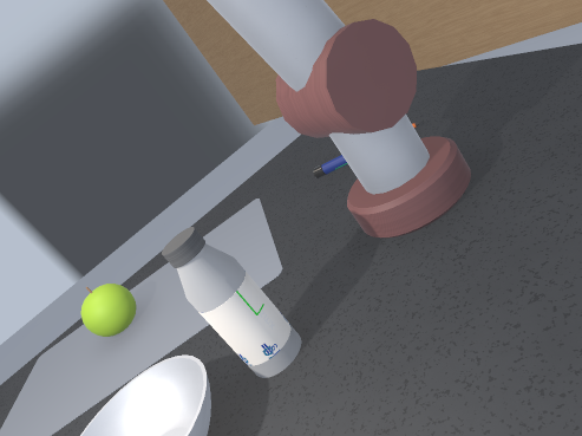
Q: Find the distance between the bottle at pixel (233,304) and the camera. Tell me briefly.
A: Close to 0.361 meters.
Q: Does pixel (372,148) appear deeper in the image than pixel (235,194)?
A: no
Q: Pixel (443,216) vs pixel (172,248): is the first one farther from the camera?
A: yes
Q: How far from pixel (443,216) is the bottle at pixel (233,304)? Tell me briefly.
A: roughly 0.189 meters
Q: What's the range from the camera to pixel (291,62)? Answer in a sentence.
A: Its depth is about 0.389 meters.
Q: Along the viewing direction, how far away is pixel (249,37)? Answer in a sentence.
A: I'd say 0.387 meters.
